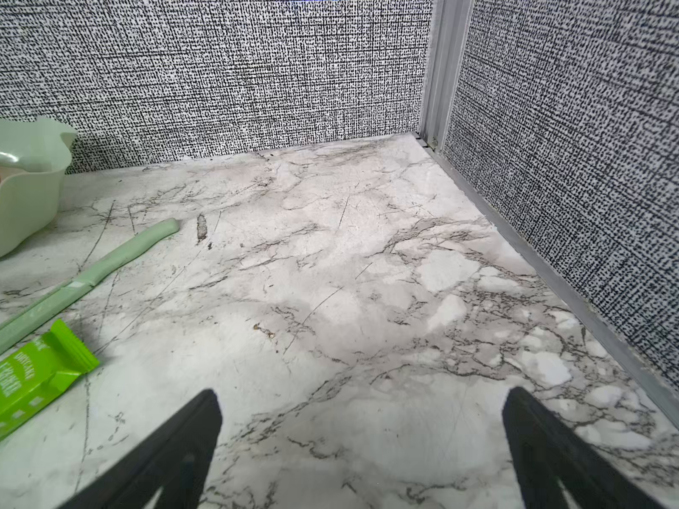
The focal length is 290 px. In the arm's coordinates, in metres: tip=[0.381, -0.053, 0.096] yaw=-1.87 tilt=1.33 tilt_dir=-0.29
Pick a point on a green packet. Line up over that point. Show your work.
Green packet: pixel (34, 387)
Spot straight below the gripper: (362, 480)
Offset right in the image ~ -0.187 m
Offset up in the image ~ 0.033 m
Image right, in the arm's axes = (cos(yaw), sin(yaw)) = (cos(-1.87), sin(-1.87)) = (-0.295, -0.956)
Image up, in the arm's axes = (-sin(yaw), cos(yaw)) = (0.956, -0.295)
Move = offset right * image right + offset up * image up = -0.187 * (-0.295, -0.956) + 0.033 * (0.956, -0.295) = (0.087, 0.169) m
Target = tip + move = (0.381, -0.053) + (0.087, 0.169) = (0.468, 0.116) m
Distance to move = sqrt(0.087**2 + 0.169**2) = 0.190 m
Lined up before moving (within 0.02 m)? 0.190 >= 0.02, so no
